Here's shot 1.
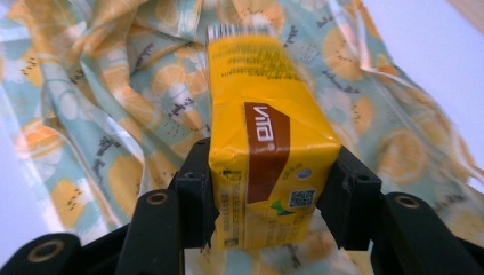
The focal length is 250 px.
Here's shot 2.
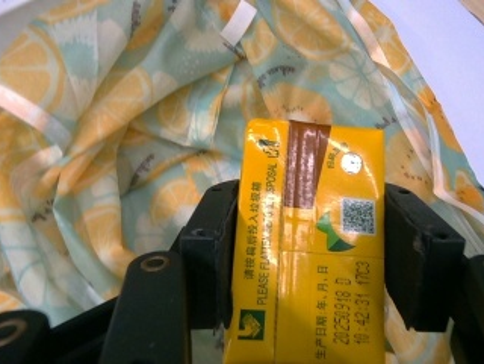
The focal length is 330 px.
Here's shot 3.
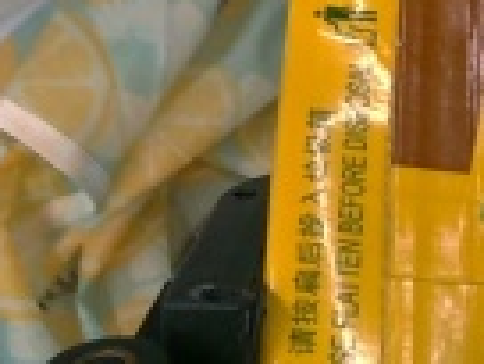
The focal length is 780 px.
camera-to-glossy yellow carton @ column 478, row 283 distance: 7.5cm
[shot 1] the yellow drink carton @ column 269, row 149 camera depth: 7.5cm
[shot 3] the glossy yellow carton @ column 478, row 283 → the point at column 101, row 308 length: 14.8cm
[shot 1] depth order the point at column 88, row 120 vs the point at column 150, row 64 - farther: the point at column 150, row 64
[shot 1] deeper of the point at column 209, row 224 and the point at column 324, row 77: the point at column 324, row 77
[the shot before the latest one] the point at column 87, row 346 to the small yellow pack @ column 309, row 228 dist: 5.5cm
